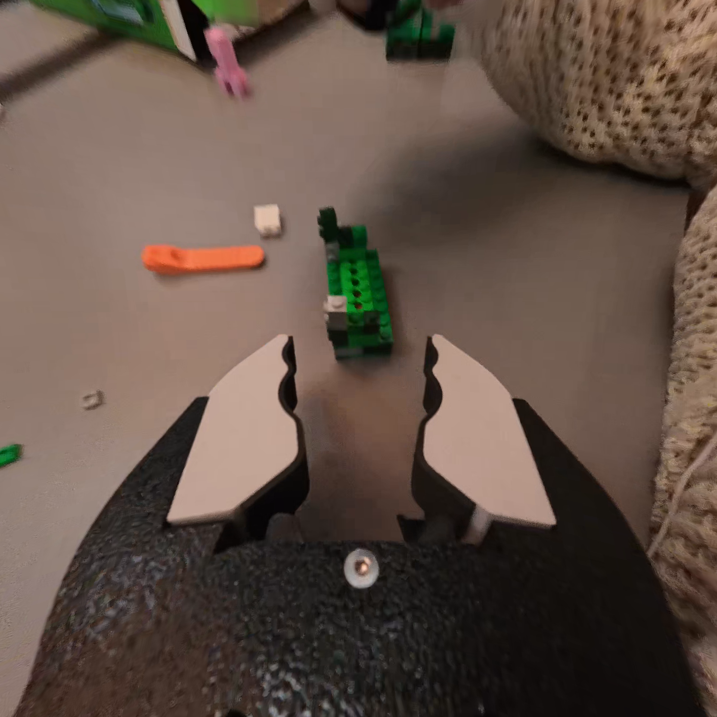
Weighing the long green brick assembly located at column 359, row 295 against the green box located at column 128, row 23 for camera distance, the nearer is the long green brick assembly.
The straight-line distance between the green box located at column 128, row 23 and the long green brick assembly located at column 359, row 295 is four hundred twenty-six millimetres.
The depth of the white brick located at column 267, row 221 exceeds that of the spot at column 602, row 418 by forty-nine millimetres.
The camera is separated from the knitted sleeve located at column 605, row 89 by two hundred two millimetres.
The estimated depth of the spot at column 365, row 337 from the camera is one hundred fifty-one millimetres.
